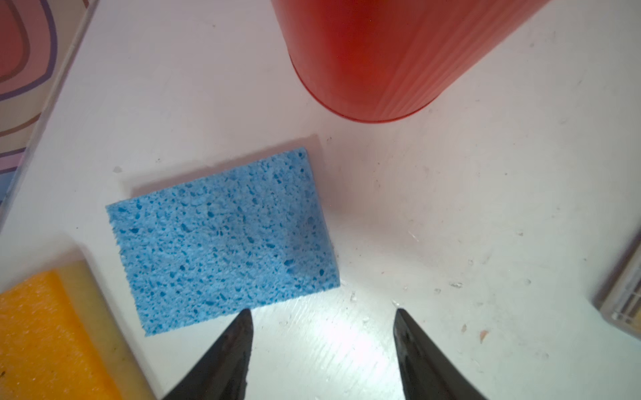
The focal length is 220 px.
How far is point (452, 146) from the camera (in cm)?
13.3
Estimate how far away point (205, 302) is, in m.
0.130
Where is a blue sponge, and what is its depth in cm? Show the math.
Location: (223, 240)
Edges: (125, 269), (322, 216)
Span in the image = √((322 - 125)² + (269 - 216)²) = 204 px
Real span ≈ 11.8 cm
Distance from the camera = focal length · real span / span in the image = 220 · 11.8 / 204 = 12.7 cm
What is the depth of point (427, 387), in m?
0.067
